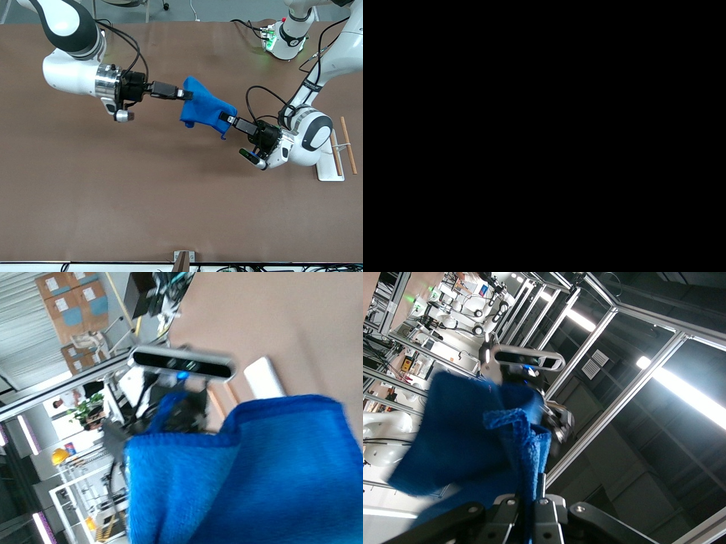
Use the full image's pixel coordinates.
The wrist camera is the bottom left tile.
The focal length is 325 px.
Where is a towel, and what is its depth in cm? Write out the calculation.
Pixel: (262, 489)
Endpoints: (129, 538), (358, 444)
Span in pixels = sqrt((358 - 129)^2 + (538 - 444)^2) = 248 px
Real span ≈ 11.7 cm
Depth = focal length * real span / span in pixels = 325 * 11.7 / 248 = 15.3 cm
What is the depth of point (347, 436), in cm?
15.3
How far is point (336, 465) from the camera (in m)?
0.153
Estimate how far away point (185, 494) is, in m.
0.143
